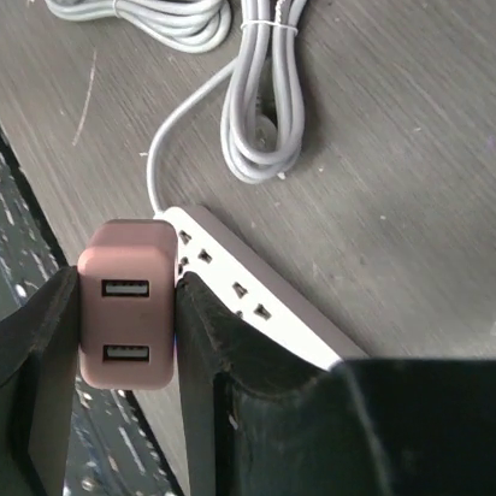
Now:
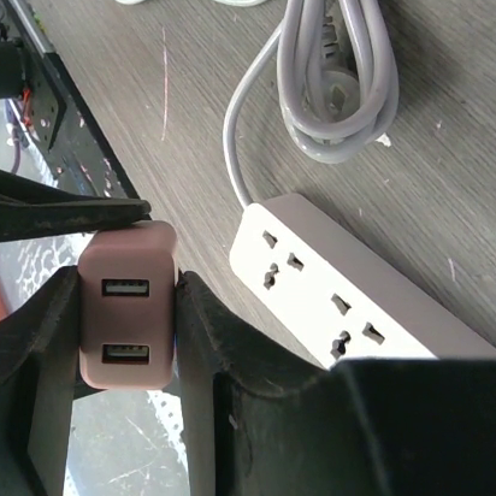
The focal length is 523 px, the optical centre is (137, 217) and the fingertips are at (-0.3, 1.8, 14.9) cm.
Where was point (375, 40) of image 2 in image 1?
[294, 102]
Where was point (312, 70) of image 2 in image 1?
[250, 113]
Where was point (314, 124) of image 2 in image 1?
[254, 151]
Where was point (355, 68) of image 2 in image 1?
[275, 118]
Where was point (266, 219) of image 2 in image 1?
[185, 221]
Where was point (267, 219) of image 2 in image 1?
[186, 221]
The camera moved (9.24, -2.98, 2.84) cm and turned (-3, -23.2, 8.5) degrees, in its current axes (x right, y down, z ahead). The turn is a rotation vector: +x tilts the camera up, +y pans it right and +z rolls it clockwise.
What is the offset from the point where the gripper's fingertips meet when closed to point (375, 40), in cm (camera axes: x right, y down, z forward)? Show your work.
Match in image 1: (294, 102)
Lens distortion: small
With the camera's turn undone = (294, 102) rotated by (3, 23.2, -8.5) degrees = (550, -5)
Parallax in x = 550 - 375 = 175 px
Pixels from centre = 550 - 137 = 413 px
Depth = (focal length · move right - pixels from centre · move ahead) / parallax = (523 · 9.24 - 413 · 2.84) / 175 = (4832.52 - 1172.92) / 175 = 3659.6 / 175 = 20.9 cm
Right of the camera = (x - centre x) · depth / focal length = (375 - 137) · 20.9 / 523 = 9.5 cm
Down from the camera = (y - centre y) · depth / focal length = (40 - 217) · 20.9 / 523 = -7.1 cm
Offset = (right, down, depth) - fingertips = (9.5, -7.1, 20.9) - (-0.3, 1.8, 14.9) = (9.8, -8.9, 6.0) cm
Would closing now pinch that exact spot? no
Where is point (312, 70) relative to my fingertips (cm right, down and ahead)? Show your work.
Match in image 1: (250, 113)
Lens distortion: small
With the camera's turn undone = (250, 113) rotated by (3, 23.2, -8.5) degrees = (487, 24)
Parallax in x = 487 - 312 = 175 px
Pixels from centre = 487 - 137 = 350 px
Depth = (focal length · move right - pixels from centre · move ahead) / parallax = (523 · 9.24 - 350 · 2.84) / 175 = (4832.52 - 994) / 175 = 3838.52 / 175 = 21.9 cm
Right of the camera = (x - centre x) · depth / focal length = (312 - 137) · 21.9 / 523 = 7.3 cm
Down from the camera = (y - centre y) · depth / focal length = (70 - 217) · 21.9 / 523 = -6.2 cm
Offset = (right, down, depth) - fingertips = (7.3, -6.2, 21.9) - (-0.3, 1.8, 14.9) = (7.6, -8.0, 7.0) cm
Would closing now pinch that exact spot? no
